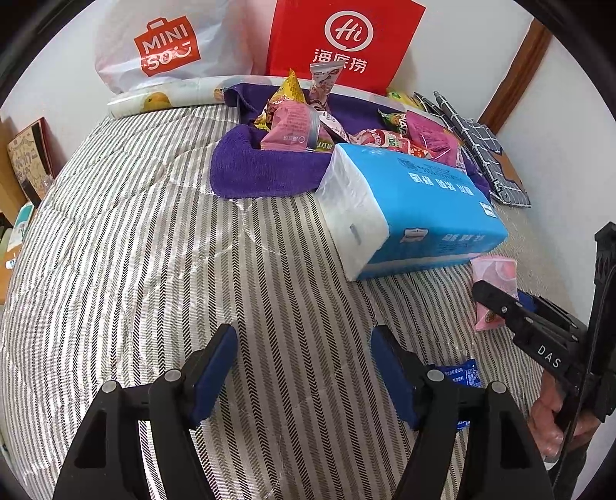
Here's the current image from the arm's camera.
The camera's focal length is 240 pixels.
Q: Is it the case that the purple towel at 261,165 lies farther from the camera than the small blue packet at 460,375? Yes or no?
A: yes
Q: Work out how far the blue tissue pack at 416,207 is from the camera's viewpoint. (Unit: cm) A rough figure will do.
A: The estimated depth of the blue tissue pack at 416,207 from the camera is 12 cm.
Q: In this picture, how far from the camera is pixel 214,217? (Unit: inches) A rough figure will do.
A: From the viewpoint of this photo, pixel 214,217 is 6 in away.
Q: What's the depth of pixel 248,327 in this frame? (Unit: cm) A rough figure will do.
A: Relative to the camera, pixel 248,327 sits at a depth of 12 cm.
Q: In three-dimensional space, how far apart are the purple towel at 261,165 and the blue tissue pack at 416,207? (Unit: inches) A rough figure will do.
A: The distance from the purple towel at 261,165 to the blue tissue pack at 416,207 is 4 in.
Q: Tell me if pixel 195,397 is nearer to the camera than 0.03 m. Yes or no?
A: no
